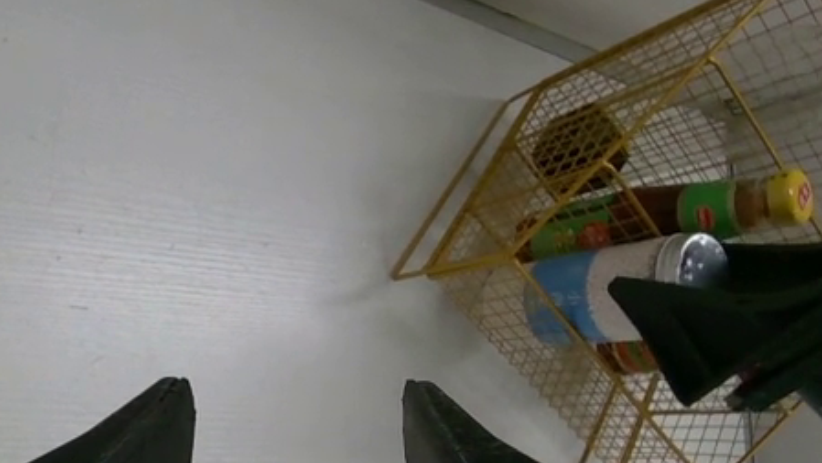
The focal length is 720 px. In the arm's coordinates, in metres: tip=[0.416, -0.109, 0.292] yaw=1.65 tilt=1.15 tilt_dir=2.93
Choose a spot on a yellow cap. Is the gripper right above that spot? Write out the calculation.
Yellow cap: at (789, 189)
Where the gripper would land: (35, 427)
Gap right in the picture ≈ 0.346 m
Gap up in the picture ≈ 0.128 m
Picture right, in the arm's axes = (cos(yaw), sin(yaw)) = (cos(1.65), sin(1.65)) = (-0.079, 0.997)
Picture up, in the arm's axes = (-sin(yaw), cos(yaw)) = (-0.997, -0.079)
Move = gap right × picture right + gap up × picture up = 0.346 × (-0.079, 0.997) + 0.128 × (-0.997, -0.079) = (-0.155, 0.335) m
Goal = tip + move = (0.416, -0.109) + (-0.155, 0.335) = (0.261, 0.226) m
Length of the move = √((-0.155)² + 0.335²) = 0.369 m
Lined up (within 0.02 m)? 0.369 ≥ 0.02, so no
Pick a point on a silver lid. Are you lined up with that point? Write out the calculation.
Silver lid: at (692, 260)
Where the gripper would land: (35, 427)
Gap right in the picture ≈ 0.305 m
Gap up in the picture ≈ 0.089 m
Picture right, in the arm's axes = (cos(yaw), sin(yaw)) = (cos(1.65), sin(1.65)) = (-0.079, 0.997)
Picture up, in the arm's axes = (-sin(yaw), cos(yaw)) = (-0.997, -0.079)
Move = gap right × picture right + gap up × picture up = 0.305 × (-0.079, 0.997) + 0.089 × (-0.997, -0.079) = (-0.113, 0.297) m
Goal = tip + move = (0.416, -0.109) + (-0.113, 0.297) = (0.303, 0.188) m
Length of the move = √((-0.113)² + 0.297²) = 0.318 m
Lined up (within 0.02 m)? 0.318 ≥ 0.02, so no
